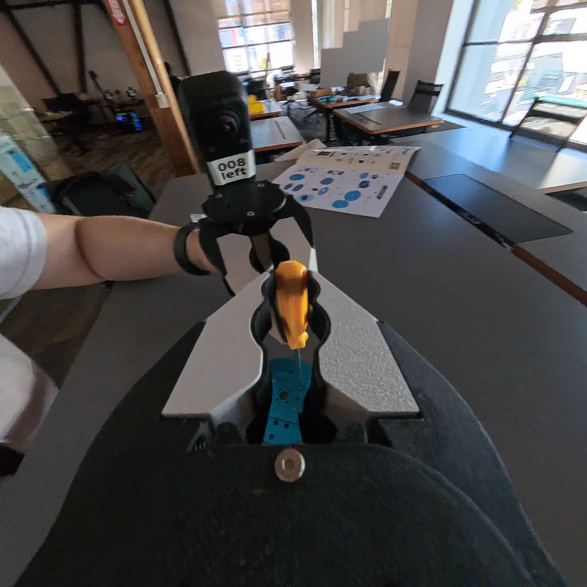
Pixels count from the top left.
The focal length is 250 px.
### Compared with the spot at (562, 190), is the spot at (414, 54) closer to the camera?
No.

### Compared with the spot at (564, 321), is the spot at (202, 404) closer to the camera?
Yes.

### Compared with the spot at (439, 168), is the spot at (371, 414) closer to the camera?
Yes.

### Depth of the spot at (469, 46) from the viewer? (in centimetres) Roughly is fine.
366 centimetres.

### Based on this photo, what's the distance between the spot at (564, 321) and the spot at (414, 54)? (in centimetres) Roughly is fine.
599 centimetres.

